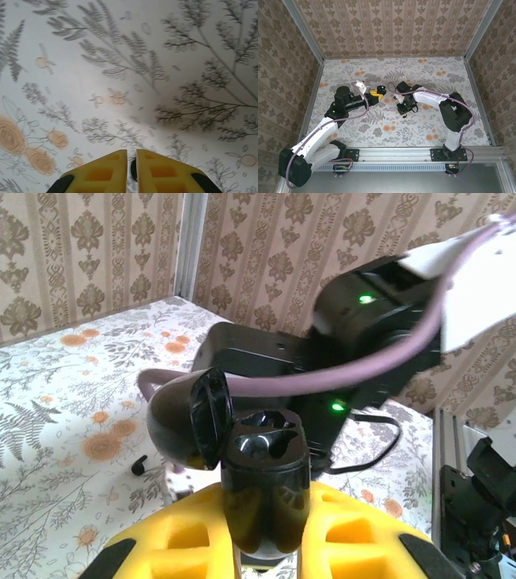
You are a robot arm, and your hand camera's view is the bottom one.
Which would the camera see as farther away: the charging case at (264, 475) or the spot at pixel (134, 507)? The spot at pixel (134, 507)
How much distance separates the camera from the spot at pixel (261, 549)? About 0.069 m
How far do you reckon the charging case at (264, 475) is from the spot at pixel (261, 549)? About 0.020 m
